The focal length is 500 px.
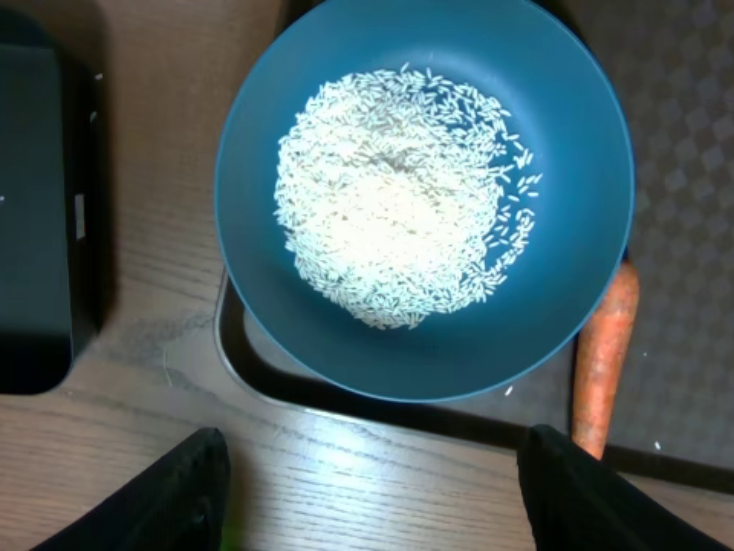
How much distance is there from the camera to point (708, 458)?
1.083 feet

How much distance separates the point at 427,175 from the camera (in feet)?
0.905

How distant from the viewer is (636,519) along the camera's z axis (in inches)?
2.35

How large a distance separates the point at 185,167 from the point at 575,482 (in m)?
0.258

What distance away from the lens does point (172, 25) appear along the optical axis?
0.259m

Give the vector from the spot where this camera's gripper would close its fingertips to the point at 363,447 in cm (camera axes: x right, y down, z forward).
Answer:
(-0.3, 7.6, 22.1)

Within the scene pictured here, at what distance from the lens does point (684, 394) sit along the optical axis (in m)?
0.319

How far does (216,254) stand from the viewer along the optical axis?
0.286 metres

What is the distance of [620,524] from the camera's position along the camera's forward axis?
0.195ft

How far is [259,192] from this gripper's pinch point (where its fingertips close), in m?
0.193

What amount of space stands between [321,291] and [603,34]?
0.212m

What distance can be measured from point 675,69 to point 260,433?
12.78 inches

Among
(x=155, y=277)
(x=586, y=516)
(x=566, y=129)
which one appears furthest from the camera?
(x=155, y=277)

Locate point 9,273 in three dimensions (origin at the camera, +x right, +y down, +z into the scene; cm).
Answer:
(-20.1, -0.1, 28.1)

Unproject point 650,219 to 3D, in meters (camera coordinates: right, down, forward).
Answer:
(0.170, -0.033, 0.293)

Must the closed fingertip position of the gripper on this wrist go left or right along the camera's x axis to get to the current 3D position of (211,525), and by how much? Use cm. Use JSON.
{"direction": "left", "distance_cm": 2.8}

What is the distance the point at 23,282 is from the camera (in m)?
0.282

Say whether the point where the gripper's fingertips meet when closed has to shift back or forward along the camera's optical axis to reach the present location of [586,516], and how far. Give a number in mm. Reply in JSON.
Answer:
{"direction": "back", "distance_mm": 27}

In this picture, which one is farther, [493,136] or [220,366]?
[220,366]

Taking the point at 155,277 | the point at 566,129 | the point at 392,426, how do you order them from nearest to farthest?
the point at 566,129 → the point at 155,277 → the point at 392,426

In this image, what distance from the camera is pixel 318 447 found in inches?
12.39

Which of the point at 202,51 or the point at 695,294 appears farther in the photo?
the point at 695,294

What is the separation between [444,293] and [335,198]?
0.084 meters

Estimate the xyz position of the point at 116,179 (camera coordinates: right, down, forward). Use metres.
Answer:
(-0.138, -0.053, 0.274)

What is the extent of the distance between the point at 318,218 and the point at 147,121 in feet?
0.345

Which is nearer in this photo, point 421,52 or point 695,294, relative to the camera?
point 421,52

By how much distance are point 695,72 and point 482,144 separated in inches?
5.08
